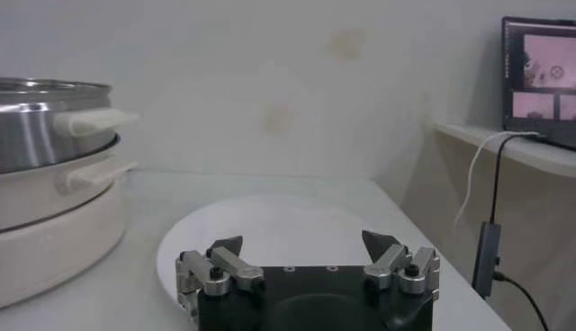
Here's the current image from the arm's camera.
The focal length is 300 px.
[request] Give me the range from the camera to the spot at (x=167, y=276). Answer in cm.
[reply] 34.0 centimeters
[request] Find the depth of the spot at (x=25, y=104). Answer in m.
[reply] 0.280 meters
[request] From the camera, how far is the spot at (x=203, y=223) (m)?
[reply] 0.471 meters
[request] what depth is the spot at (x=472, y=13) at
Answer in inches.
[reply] 27.2 inches
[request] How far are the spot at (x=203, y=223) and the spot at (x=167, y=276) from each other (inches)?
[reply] 5.4 inches
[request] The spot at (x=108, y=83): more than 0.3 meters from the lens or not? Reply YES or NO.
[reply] YES
